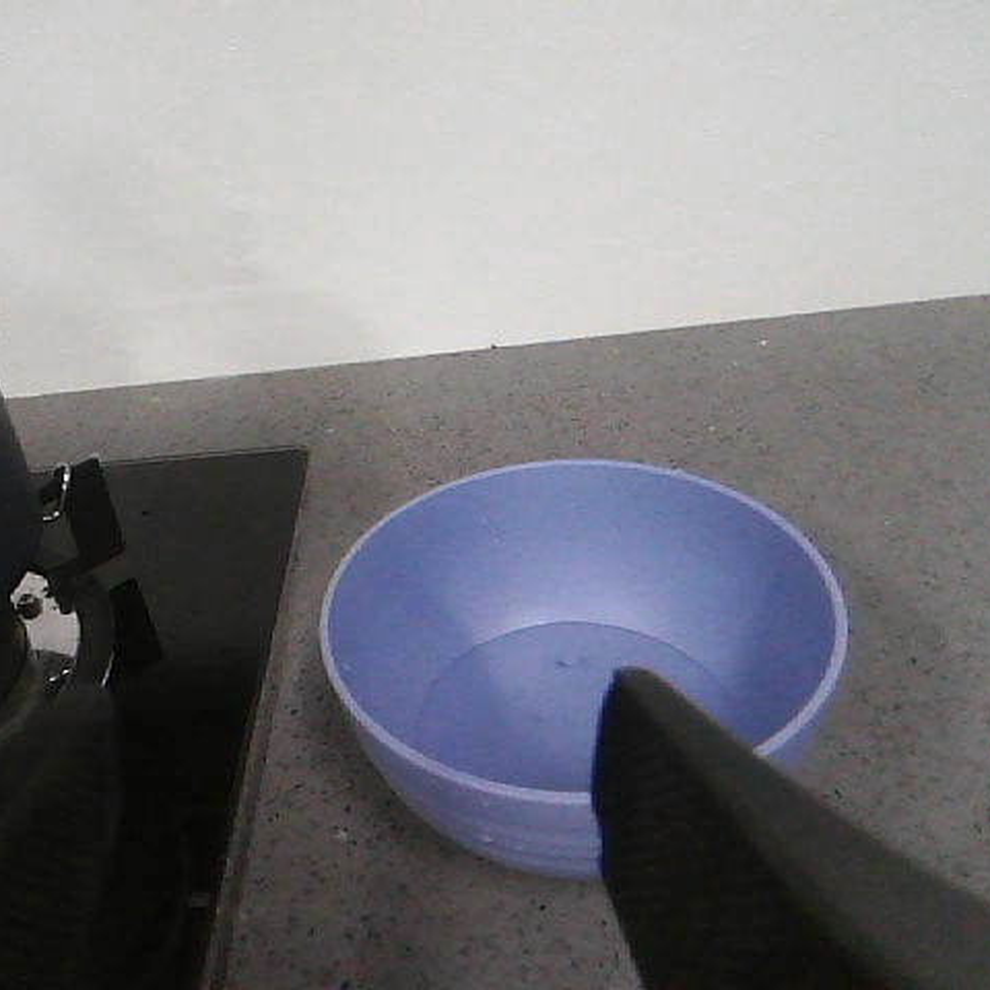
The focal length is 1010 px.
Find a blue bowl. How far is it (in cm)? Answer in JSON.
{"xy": [483, 617], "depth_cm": 37.3}
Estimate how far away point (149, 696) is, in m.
0.384
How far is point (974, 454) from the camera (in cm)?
44.7
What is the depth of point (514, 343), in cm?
60.6
